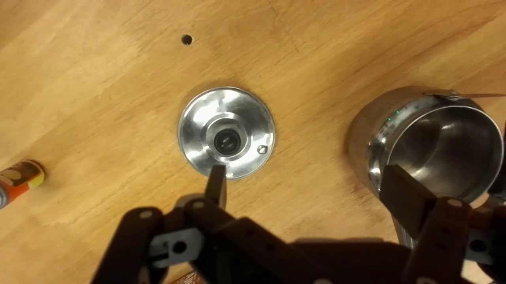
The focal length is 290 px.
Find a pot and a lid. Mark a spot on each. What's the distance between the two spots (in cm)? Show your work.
Pot: pixel (365, 138), depth: about 25.8 cm
Lid: pixel (226, 132), depth: about 26.5 cm
Offset across the image: about 12.4 cm
Depth offset = 26.5 - 25.8 = 0.7 cm
Distance = sqrt(offset across the image^2 + depth offset^2) = sqrt(12.4^2 + 0.7^2) = 12.4 cm
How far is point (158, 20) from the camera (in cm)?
25.8
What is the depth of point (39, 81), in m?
0.27
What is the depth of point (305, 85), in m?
0.28
